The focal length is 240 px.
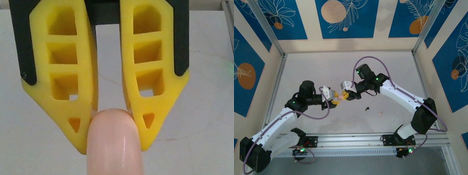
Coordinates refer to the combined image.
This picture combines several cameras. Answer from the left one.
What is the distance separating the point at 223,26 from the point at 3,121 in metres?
0.53

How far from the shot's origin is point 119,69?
0.49 meters

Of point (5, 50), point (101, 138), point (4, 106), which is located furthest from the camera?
point (5, 50)

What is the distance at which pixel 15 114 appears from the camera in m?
0.43

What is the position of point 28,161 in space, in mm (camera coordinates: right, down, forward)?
(-133, 112, 358)

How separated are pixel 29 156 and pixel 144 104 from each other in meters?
0.32

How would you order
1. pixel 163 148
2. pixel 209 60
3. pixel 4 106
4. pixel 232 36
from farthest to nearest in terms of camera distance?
1. pixel 232 36
2. pixel 209 60
3. pixel 4 106
4. pixel 163 148

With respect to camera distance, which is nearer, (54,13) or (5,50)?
(54,13)

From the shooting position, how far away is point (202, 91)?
0.42 m

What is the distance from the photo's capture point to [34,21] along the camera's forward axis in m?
0.09

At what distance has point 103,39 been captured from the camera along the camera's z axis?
0.59 metres

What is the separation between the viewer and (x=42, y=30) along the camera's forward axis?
89mm

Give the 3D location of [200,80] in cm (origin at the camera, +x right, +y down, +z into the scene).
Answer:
(15.9, -1.3, 44.6)

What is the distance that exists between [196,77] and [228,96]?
0.07 m

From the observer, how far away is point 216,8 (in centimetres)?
69.5

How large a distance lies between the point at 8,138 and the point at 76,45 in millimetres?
362

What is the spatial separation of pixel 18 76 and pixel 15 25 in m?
0.46

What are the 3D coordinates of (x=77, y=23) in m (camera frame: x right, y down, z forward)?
(-0.014, -0.023, 0.089)

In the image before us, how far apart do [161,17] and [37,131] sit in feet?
1.18

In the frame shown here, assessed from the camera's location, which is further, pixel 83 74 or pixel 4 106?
pixel 4 106

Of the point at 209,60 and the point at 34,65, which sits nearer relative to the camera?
the point at 34,65

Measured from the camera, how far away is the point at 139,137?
0.304 feet

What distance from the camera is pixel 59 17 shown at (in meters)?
0.09
